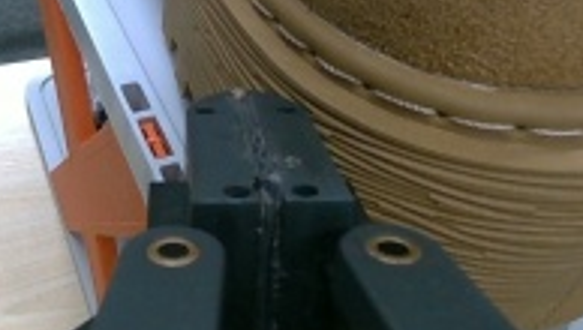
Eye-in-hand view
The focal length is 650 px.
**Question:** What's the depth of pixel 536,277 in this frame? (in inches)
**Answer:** 5.3 in

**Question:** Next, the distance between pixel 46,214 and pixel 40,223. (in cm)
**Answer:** 0.6 cm

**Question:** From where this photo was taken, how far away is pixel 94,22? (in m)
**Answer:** 0.164 m

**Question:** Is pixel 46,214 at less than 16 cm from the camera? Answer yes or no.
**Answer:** No

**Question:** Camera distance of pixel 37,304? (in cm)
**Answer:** 29.2 cm

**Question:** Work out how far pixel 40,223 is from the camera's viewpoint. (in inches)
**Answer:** 12.6 in

